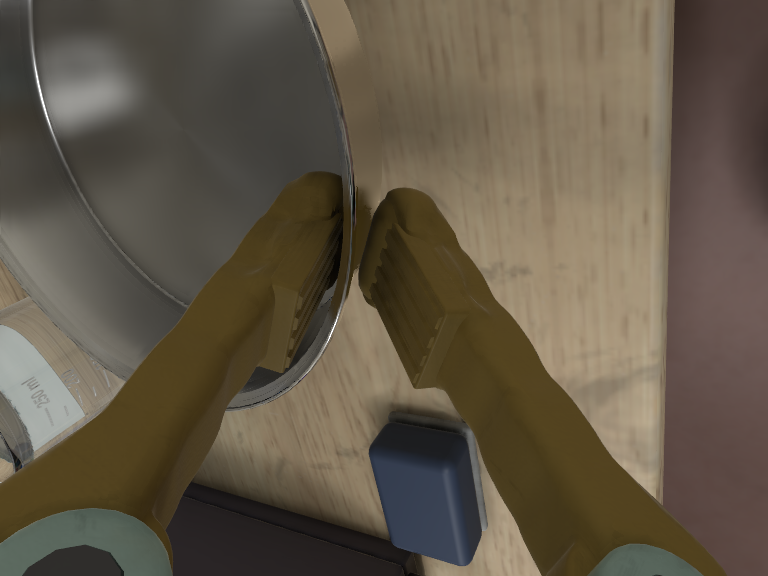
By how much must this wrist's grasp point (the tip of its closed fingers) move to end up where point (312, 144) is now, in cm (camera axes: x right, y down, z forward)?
(-1.1, -2.2, 0.2)

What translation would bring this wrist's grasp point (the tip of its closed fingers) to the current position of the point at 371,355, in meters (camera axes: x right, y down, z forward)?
(0.001, 0.043, 0.107)

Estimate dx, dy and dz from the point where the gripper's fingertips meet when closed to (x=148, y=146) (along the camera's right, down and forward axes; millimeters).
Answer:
(-64, -29, 32)

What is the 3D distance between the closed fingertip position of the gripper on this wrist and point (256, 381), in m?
0.051

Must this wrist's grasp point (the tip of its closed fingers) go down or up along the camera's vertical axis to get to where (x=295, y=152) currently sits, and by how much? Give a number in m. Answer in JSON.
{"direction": "up", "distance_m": 0.021}

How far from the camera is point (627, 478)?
81 mm

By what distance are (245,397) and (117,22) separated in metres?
0.109

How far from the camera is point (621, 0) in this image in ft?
0.470

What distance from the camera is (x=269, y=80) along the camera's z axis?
135mm

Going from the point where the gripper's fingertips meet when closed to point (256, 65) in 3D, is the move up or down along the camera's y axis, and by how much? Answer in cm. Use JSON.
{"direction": "up", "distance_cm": 4.1}

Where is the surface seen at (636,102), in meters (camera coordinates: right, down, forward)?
(0.070, -0.051, 0.152)

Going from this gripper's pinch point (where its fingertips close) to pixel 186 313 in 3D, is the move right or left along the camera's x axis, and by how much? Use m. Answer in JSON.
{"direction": "left", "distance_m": 0.024}

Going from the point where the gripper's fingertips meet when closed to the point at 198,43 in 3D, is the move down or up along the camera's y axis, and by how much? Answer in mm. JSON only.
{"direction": "up", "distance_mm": 49}

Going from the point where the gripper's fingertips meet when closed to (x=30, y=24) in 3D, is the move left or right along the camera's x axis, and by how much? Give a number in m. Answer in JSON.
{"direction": "left", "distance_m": 0.101}

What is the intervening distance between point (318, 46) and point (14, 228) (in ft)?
0.473

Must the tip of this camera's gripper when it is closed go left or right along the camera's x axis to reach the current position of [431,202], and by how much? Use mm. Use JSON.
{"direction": "right", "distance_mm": 18}

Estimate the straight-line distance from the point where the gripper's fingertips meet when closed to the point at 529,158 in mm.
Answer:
70

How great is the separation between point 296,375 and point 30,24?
138 mm

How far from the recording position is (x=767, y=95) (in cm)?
83.0

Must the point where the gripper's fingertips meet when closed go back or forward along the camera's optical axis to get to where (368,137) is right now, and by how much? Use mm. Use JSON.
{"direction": "back", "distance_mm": 19}
